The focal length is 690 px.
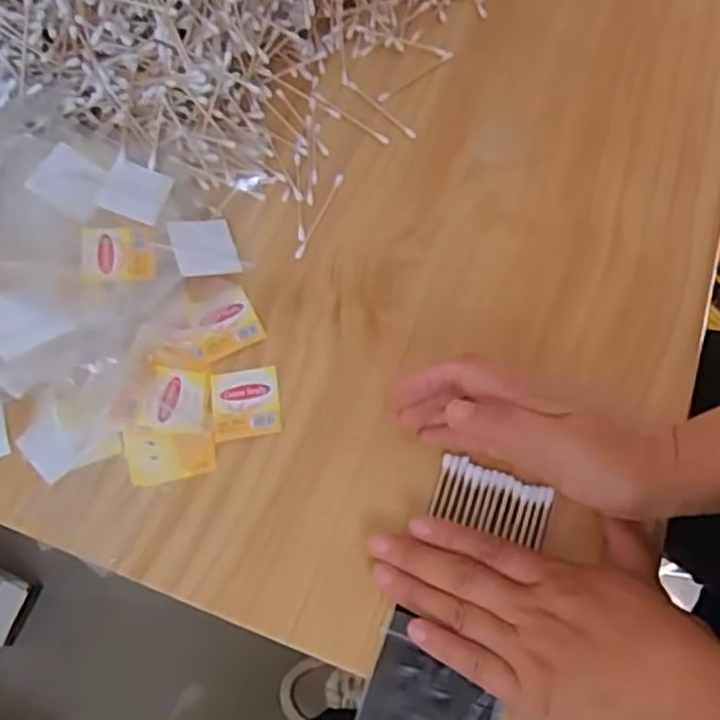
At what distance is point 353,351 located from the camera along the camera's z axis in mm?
416

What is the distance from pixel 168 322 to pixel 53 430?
0.091 metres

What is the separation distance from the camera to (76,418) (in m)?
0.396

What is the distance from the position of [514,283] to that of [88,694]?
75.2 centimetres

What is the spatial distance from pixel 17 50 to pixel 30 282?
17.1 cm

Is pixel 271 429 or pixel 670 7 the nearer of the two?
pixel 271 429

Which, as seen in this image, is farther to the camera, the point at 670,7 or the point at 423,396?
the point at 670,7

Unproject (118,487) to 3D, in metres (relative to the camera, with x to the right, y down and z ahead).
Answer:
(-0.136, 0.072, 0.386)

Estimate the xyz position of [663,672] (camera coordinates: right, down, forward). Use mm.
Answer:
(121, 124, 272)

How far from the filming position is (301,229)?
1.477 feet

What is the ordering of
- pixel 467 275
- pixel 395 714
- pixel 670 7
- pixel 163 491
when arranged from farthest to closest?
pixel 670 7
pixel 467 275
pixel 163 491
pixel 395 714

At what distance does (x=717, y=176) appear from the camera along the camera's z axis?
0.474m

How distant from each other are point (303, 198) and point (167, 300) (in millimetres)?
115

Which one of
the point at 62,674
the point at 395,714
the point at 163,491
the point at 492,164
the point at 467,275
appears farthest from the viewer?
the point at 62,674

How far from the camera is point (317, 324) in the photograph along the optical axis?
42.3cm

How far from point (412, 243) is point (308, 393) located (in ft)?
0.396

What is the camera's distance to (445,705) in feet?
1.067

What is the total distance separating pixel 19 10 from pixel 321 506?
37.5 cm

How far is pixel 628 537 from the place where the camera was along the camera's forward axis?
1.099 feet

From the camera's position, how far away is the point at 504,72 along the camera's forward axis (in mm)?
517

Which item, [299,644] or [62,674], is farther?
[62,674]

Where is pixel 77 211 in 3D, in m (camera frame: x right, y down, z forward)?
(-0.178, -0.094, 0.433)

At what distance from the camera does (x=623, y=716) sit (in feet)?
0.894
